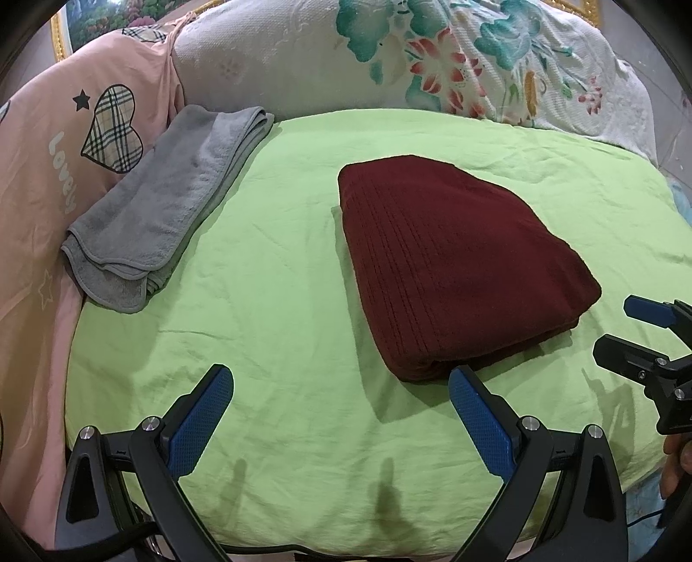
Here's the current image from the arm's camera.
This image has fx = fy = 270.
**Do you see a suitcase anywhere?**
no

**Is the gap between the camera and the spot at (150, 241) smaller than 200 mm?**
no

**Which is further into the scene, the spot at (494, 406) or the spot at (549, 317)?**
spot at (549, 317)

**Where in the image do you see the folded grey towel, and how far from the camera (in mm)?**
(160, 207), 343 mm

